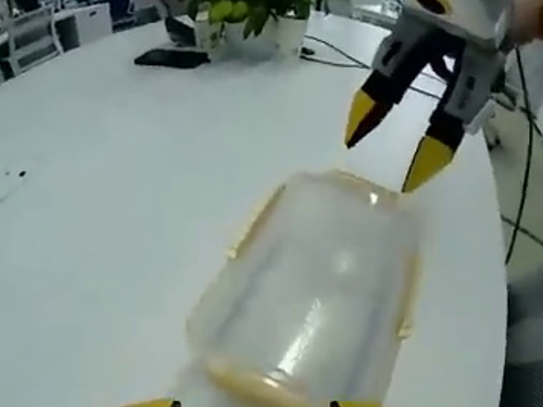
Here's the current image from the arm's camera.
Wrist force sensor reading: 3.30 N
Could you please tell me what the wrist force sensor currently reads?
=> 3.30 N
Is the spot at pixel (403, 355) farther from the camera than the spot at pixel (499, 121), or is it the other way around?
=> The spot at pixel (499, 121).
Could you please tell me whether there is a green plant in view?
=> Yes, there is a green plant in view.
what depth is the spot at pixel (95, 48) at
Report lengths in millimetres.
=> 812 mm.
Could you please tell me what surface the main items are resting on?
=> A white table
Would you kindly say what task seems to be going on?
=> Handling a clear plastic container
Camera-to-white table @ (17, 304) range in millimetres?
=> 204 mm.
